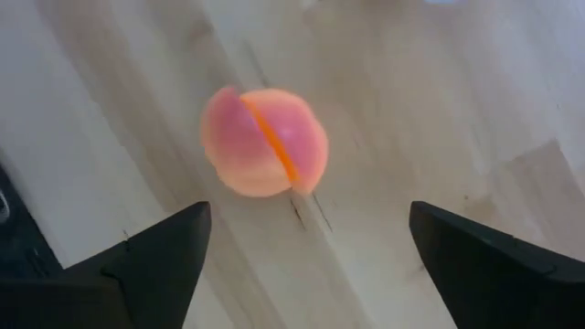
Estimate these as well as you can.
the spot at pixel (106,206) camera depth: 161 mm.
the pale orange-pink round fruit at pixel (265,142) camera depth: 116 mm.
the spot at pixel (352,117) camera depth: 156 mm.
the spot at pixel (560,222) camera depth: 158 mm.
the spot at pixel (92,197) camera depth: 161 mm.
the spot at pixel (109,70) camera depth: 156 mm.
